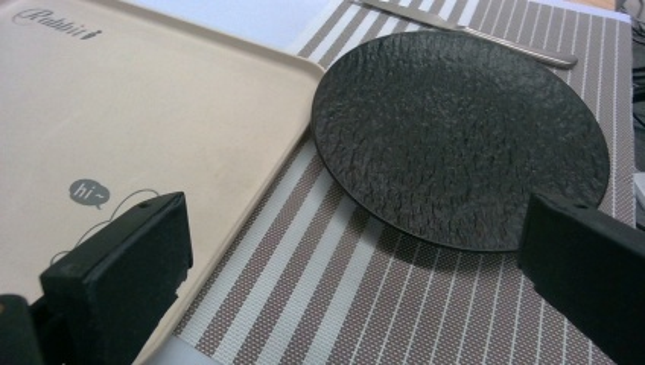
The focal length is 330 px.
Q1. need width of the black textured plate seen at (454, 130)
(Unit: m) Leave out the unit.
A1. 0.209

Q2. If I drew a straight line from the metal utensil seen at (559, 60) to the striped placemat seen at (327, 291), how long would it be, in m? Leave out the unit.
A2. 0.302

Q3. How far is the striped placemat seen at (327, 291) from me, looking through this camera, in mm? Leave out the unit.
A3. 199

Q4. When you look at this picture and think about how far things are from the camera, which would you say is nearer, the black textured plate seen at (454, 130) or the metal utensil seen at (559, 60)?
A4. black textured plate

